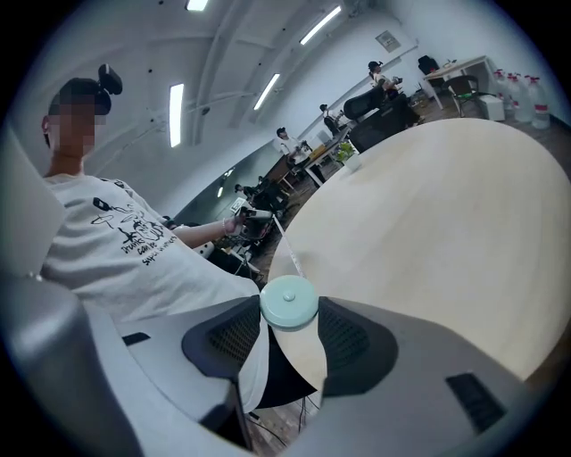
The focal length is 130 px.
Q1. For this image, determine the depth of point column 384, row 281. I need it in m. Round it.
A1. about 0.20 m

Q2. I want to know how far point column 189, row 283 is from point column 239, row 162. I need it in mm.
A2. about 4977 mm

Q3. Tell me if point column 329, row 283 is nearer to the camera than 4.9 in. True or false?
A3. false

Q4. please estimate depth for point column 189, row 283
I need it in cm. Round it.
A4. about 25 cm

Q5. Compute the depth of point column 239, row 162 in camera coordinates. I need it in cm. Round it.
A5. about 426 cm

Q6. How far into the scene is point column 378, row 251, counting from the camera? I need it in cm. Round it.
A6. about 25 cm

